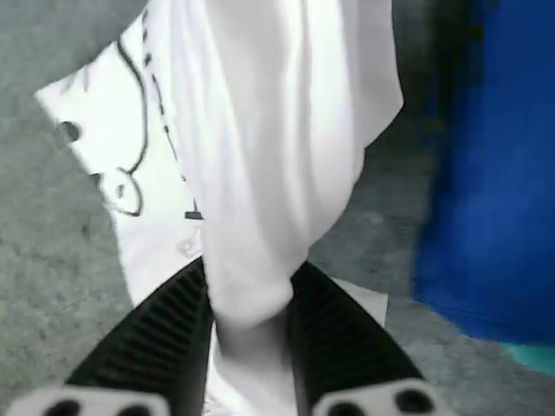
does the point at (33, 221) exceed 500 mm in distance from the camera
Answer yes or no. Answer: no
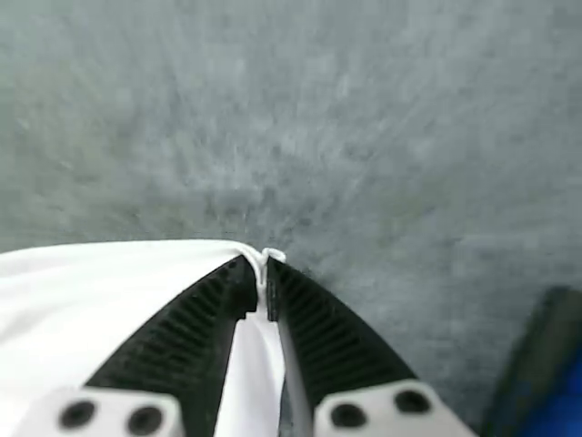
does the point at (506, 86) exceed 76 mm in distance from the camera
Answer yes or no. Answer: yes
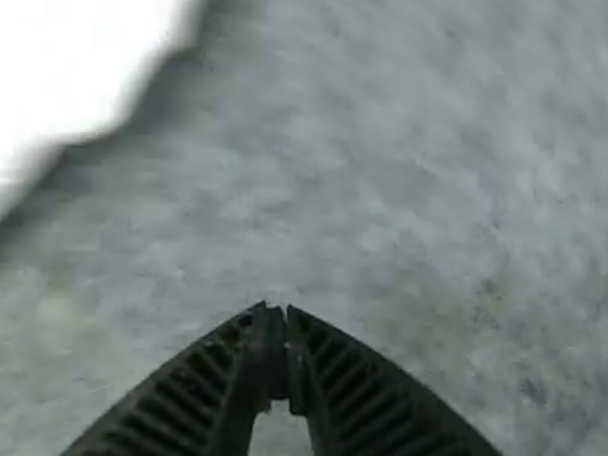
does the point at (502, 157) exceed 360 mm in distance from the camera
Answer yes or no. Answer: no
